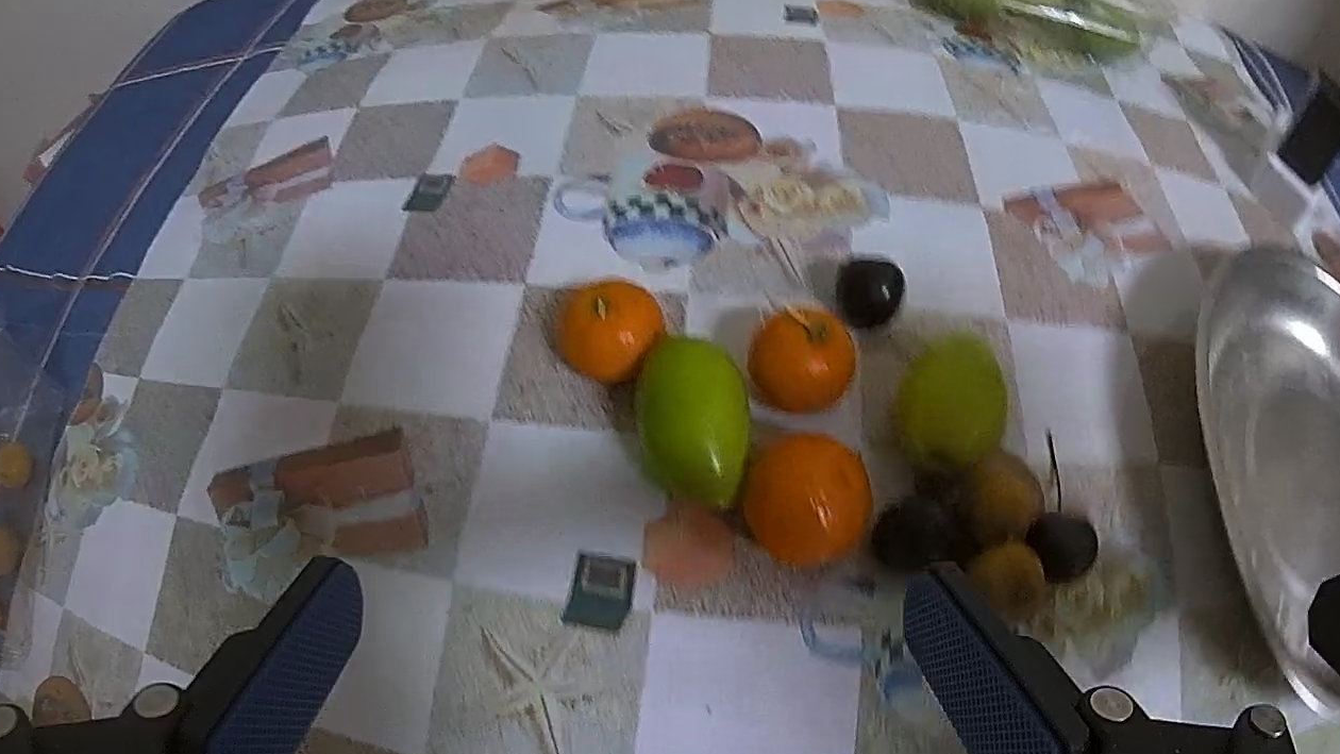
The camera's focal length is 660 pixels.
The maximum extent of the green fruit at pixel (689,401) is roughly 5.0 centimeters.
The physical width of the green fruit at pixel (689,401) comes out to 3.4 centimeters.
